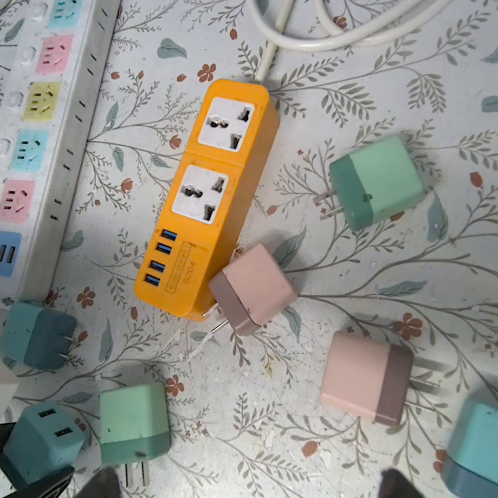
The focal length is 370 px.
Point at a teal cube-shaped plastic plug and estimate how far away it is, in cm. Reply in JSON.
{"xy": [136, 432], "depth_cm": 23.9}
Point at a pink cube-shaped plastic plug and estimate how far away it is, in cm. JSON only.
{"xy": [252, 290], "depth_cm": 23.3}
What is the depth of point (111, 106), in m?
0.330
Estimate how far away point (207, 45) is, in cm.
31.0
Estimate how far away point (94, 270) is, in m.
0.304
